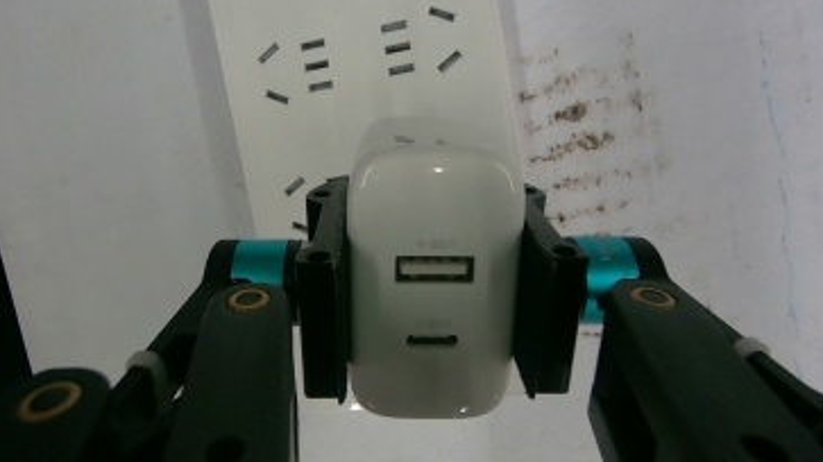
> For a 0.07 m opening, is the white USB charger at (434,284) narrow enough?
yes
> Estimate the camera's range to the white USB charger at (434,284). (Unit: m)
0.088 m
